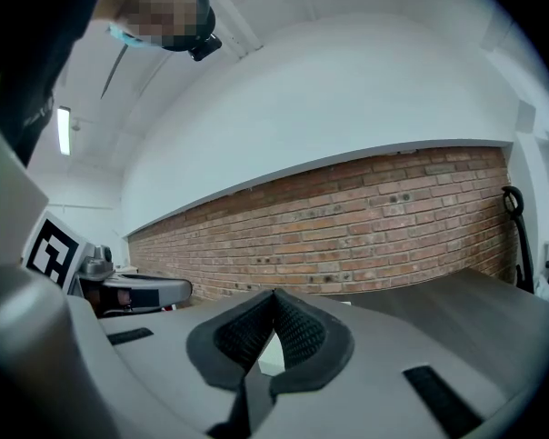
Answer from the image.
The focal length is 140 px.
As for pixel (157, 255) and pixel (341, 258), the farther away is pixel (157, 255).
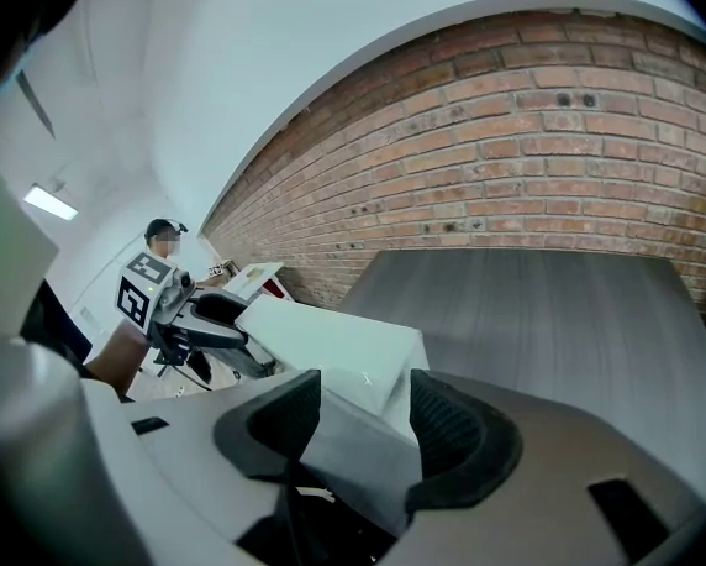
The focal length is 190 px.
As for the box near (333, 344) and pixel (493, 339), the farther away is pixel (493, 339).
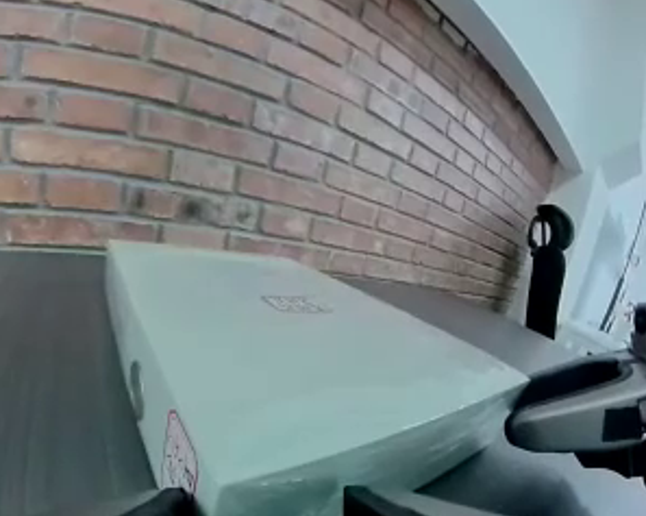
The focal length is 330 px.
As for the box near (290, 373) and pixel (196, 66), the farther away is pixel (196, 66).
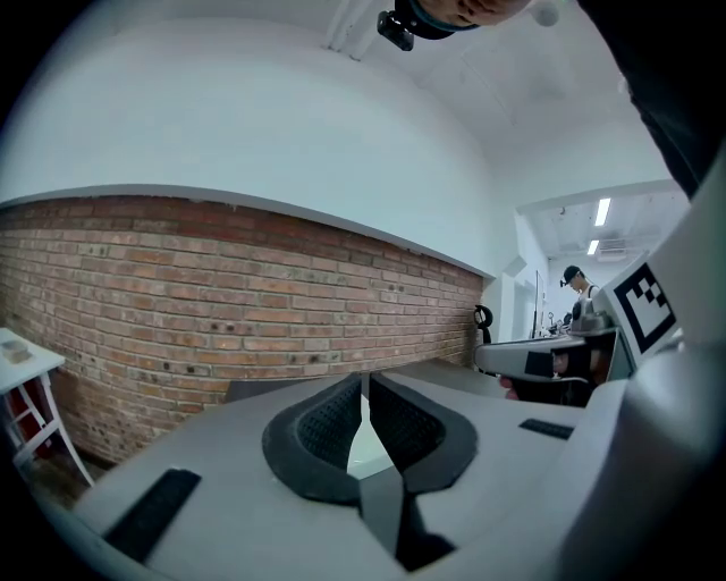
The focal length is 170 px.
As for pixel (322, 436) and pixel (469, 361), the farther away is pixel (469, 361).
